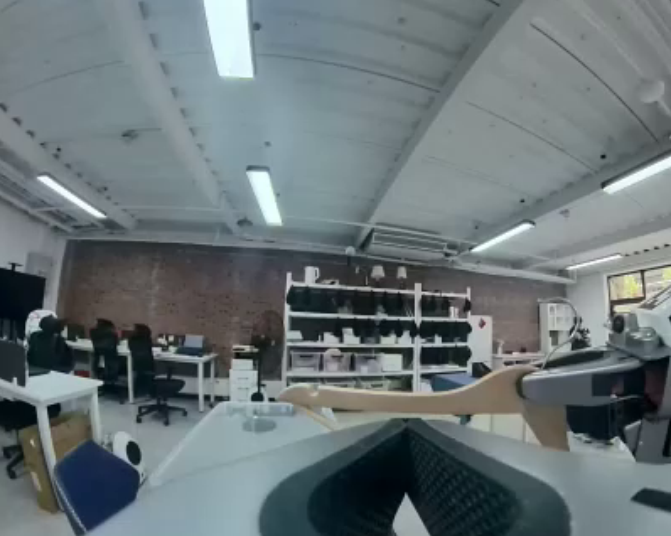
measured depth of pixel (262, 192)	2.57 metres
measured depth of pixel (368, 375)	3.55 metres
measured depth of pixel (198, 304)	4.14 metres
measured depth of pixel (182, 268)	4.24 metres
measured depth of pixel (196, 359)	3.36 metres
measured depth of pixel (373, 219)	3.45 metres
